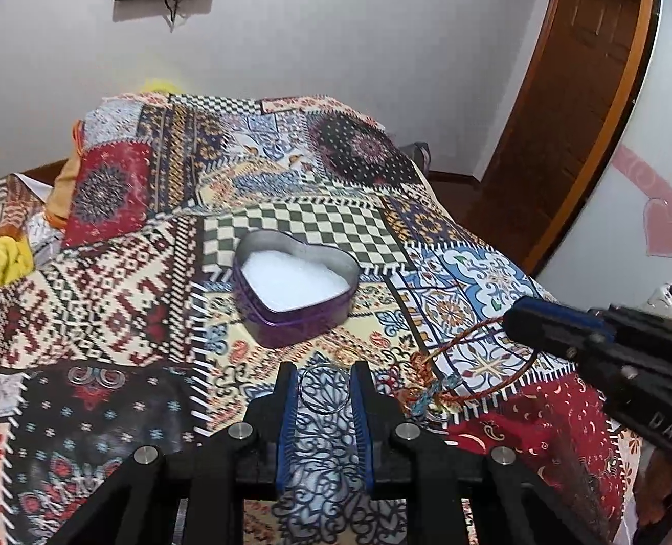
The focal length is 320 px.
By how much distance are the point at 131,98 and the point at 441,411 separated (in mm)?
779

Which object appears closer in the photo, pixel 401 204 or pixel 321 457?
pixel 321 457

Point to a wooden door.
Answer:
(580,90)

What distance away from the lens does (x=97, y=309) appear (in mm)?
198

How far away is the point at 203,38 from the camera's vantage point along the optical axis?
94.2cm

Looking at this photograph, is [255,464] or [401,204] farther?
[401,204]

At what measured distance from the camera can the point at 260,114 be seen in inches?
27.40

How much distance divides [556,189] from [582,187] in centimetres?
71.8

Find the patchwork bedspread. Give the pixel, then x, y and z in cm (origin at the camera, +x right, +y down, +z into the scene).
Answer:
[130,290], at (-16.9, 1.3, 21.9)

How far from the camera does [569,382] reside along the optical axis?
0.239 metres

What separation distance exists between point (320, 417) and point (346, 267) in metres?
0.125

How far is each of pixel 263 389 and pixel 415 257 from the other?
0.224 m

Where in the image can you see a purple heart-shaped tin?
[295, 290]

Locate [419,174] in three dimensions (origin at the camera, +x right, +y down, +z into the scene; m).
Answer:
(0.210, -0.248, 0.746)

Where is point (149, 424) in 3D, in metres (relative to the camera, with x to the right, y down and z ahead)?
(-0.109, 0.087, 0.143)

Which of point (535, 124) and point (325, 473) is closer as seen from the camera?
point (325, 473)

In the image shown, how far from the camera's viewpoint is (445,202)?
1.891m

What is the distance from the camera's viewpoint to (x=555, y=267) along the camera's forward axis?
1065 millimetres

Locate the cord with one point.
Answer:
(472,366)

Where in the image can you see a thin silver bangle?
[322, 389]

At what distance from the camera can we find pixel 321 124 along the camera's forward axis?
27.57 inches

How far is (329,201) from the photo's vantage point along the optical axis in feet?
1.187
